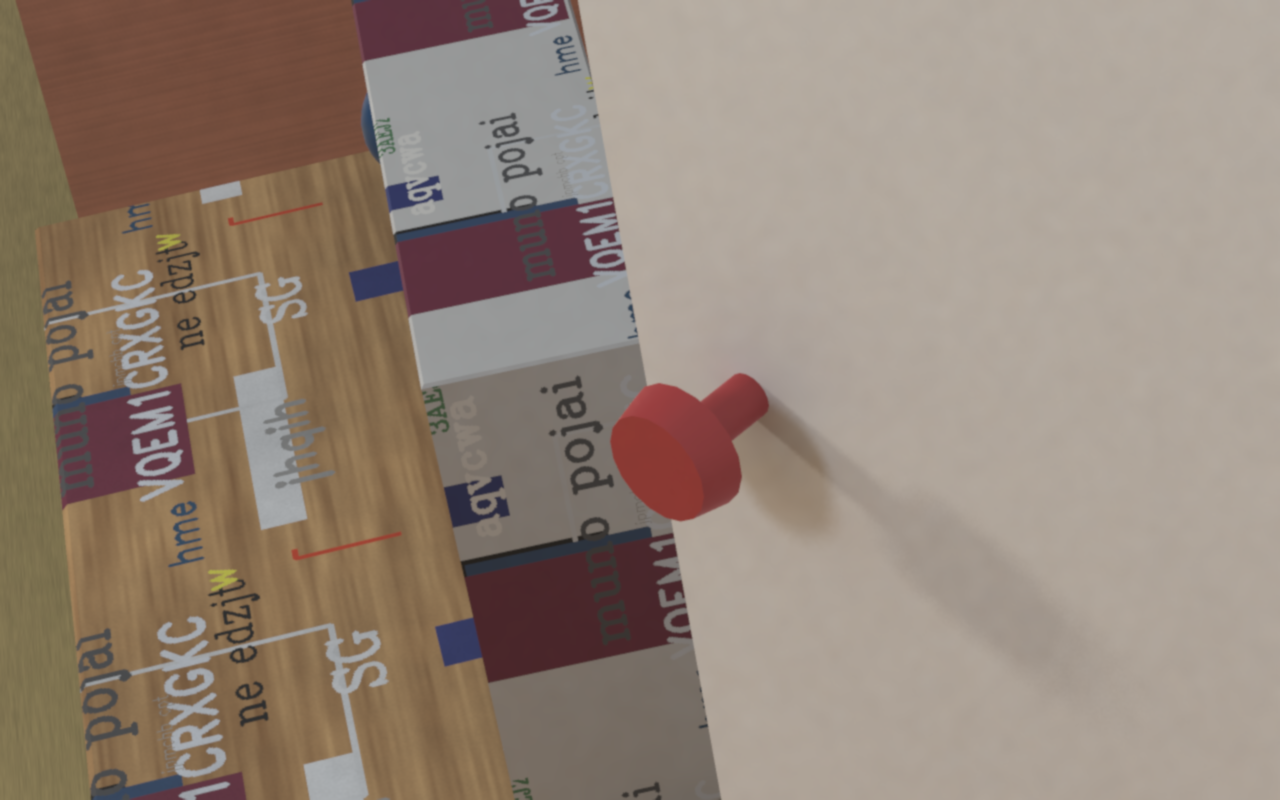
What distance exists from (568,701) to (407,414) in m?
0.213

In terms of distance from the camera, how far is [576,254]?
838 mm

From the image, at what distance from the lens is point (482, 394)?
80.5cm

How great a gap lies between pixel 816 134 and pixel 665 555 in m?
0.247

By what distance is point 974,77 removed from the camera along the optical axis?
1.883 ft

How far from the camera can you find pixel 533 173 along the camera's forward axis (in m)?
0.872

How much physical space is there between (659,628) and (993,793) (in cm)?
18.5

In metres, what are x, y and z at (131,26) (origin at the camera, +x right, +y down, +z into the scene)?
(-0.226, -0.166, 1.497)

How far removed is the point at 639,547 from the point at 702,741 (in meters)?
0.067

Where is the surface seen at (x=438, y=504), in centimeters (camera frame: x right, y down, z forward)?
(-6.1, 3.1, 101.3)

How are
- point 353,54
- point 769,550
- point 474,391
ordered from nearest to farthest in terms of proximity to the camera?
point 769,550 < point 474,391 < point 353,54

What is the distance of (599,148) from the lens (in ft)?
2.878

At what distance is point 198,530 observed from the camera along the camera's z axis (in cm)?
102.1

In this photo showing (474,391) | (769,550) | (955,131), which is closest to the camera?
(955,131)

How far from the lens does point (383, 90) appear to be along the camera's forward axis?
36.17 inches

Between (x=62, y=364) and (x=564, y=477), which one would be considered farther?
(x=62, y=364)

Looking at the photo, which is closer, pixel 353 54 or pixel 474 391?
pixel 474 391

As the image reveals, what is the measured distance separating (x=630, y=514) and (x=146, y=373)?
0.309 meters

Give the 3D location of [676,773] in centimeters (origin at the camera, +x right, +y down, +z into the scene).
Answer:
(1.0, 9.8, 88.1)

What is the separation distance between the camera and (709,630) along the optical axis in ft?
2.367

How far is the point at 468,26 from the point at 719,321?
0.988 ft

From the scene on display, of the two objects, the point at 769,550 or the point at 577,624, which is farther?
the point at 577,624

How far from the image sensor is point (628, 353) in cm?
80.4
